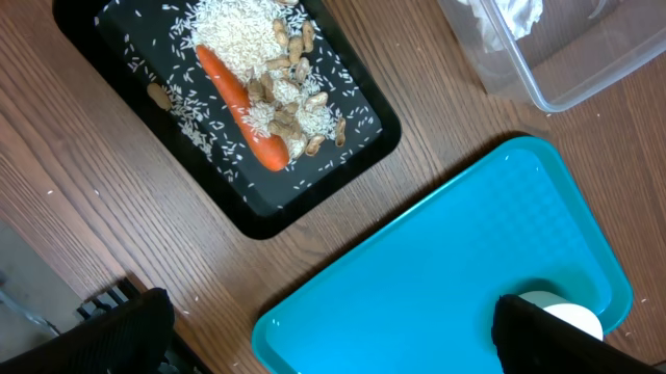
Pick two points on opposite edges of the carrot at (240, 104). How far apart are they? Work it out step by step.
Actual size ≈ 13.4 cm
Edges: (203, 46), (281, 168)
Size in the image = √((281 − 203)² + (168 − 46)²) = 145 px
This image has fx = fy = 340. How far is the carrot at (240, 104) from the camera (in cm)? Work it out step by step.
Distance = focal length × actual size / size in the image = 340 × 13.4 / 145 = 31.4 cm
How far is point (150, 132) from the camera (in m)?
0.34
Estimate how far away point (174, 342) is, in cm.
40.1
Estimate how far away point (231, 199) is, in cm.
35.4
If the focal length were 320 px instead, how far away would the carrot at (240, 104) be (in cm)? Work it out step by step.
Distance = focal length × actual size / size in the image = 320 × 13.4 / 145 = 29.6 cm
